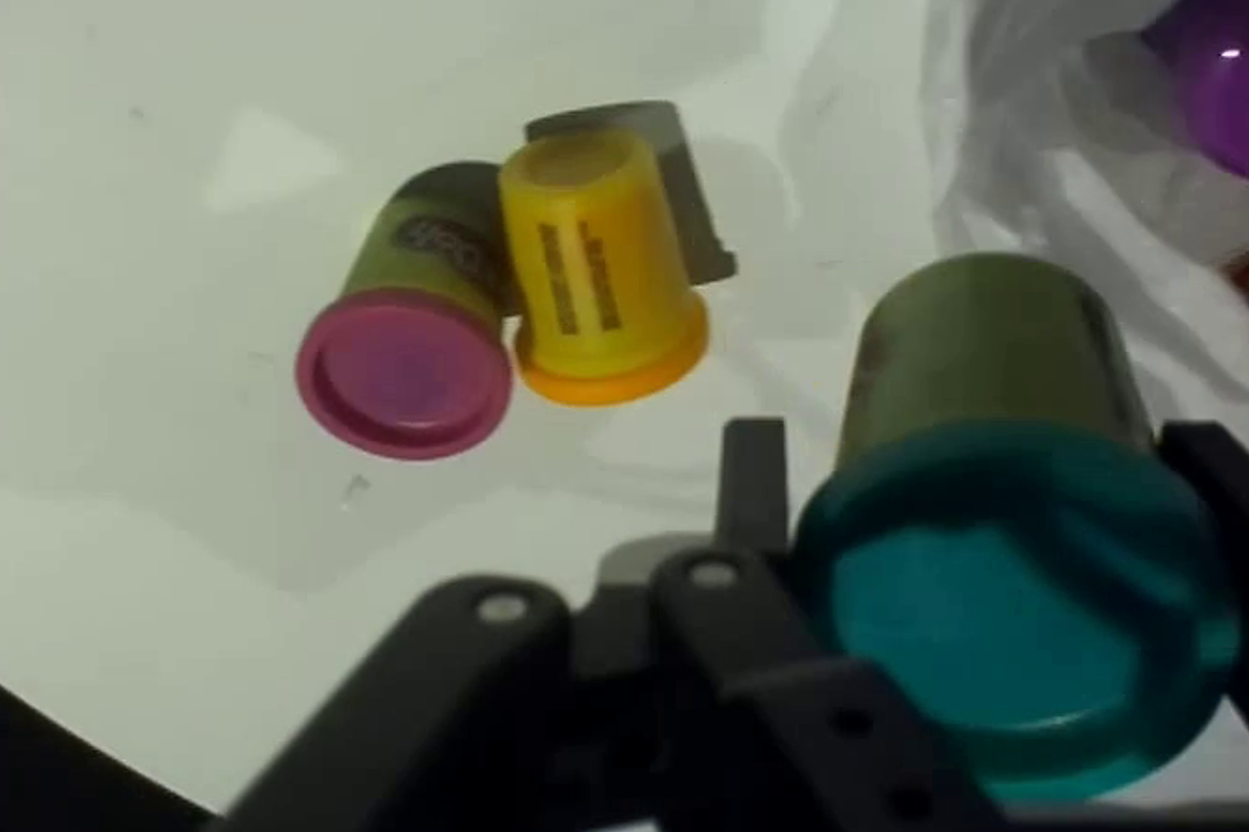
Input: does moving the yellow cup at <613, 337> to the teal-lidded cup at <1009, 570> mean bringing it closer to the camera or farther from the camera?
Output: closer
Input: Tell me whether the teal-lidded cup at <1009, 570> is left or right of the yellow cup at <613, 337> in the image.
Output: right
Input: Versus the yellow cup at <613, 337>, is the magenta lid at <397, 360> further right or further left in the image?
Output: left
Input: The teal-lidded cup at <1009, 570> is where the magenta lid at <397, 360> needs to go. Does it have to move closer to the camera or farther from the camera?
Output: closer
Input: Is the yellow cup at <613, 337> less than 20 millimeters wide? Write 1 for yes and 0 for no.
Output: 0
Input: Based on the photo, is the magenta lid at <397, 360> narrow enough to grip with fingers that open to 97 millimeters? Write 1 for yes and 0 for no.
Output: 1
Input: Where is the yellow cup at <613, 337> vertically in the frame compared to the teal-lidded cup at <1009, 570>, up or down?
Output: up
